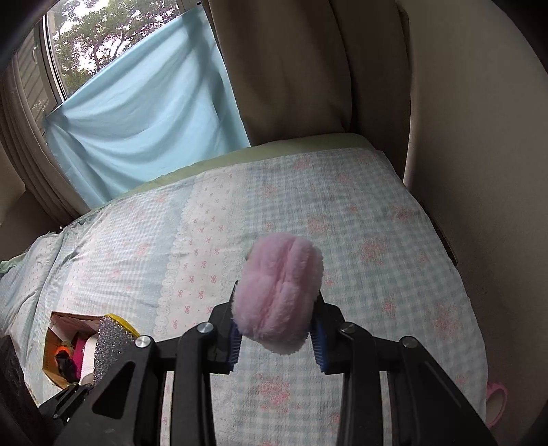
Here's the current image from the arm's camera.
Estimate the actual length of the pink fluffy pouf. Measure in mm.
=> 54mm.
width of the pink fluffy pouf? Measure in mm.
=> 37mm.
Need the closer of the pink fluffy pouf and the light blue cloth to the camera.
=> The pink fluffy pouf.
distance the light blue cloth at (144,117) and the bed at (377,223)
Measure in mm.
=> 1019mm.
